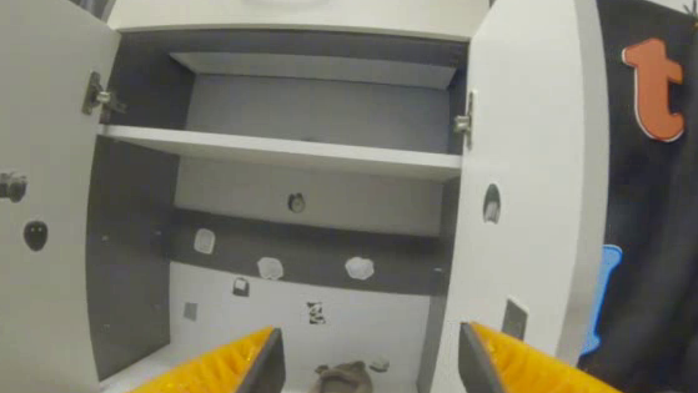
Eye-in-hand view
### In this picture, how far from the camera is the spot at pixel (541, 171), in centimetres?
It's 20.5 cm away.

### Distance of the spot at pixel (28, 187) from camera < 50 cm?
yes

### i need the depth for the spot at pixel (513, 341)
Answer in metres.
Roughly 0.128 m from the viewpoint.

